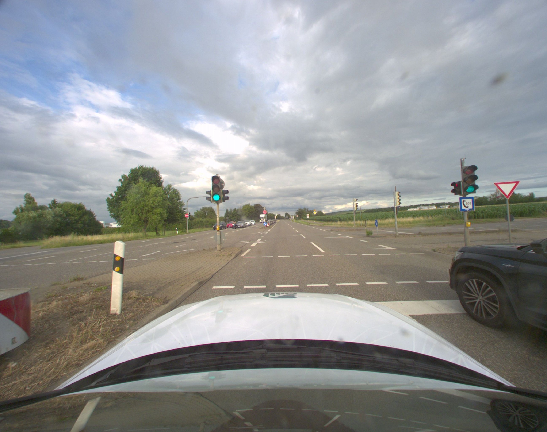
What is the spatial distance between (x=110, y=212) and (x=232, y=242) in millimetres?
30687

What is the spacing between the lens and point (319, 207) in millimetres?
44327

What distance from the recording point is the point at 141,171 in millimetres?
34702

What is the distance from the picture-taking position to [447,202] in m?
8.95

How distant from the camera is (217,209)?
942cm

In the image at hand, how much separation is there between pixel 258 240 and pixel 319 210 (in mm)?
31005

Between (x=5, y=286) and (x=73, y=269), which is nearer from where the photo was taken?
(x=5, y=286)

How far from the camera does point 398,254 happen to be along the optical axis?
8495 millimetres

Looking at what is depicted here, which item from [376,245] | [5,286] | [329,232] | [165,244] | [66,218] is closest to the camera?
[5,286]

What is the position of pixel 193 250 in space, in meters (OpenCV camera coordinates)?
(-4.38, 1.82, 10.70)

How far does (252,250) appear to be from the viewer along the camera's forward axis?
10.0 metres

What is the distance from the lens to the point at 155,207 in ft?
103

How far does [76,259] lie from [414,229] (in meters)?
29.1

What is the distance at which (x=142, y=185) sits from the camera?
29.9 meters

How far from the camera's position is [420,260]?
285 inches

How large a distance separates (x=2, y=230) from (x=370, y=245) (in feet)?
311

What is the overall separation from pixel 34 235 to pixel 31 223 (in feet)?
15.5

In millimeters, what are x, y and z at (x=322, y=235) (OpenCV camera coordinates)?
(3944, 1807, 17810)

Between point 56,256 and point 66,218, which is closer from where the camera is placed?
point 56,256

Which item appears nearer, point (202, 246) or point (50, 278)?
point (50, 278)

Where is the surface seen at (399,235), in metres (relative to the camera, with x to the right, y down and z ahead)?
(9.23, 1.58, 15.42)

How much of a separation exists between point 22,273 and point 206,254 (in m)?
6.57

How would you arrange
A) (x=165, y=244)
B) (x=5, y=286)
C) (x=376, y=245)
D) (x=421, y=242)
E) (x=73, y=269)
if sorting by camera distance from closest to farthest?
1. (x=5, y=286)
2. (x=73, y=269)
3. (x=376, y=245)
4. (x=421, y=242)
5. (x=165, y=244)
